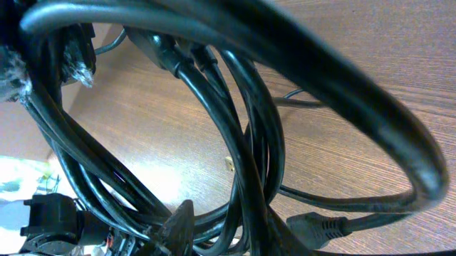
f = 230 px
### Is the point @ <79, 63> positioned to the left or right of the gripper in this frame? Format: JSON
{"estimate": "left"}

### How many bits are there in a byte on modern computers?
Eight bits

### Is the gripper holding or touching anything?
Black cables are bunched close to the camera, but it isn't clear whether the gripper is holding them.

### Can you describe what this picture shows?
A close-up view of tangled black cables, some with connectors, above a brown wood-grain surface.

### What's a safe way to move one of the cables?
Untangle it gently and hold it by its connector end, without yanking or bending it sharply.

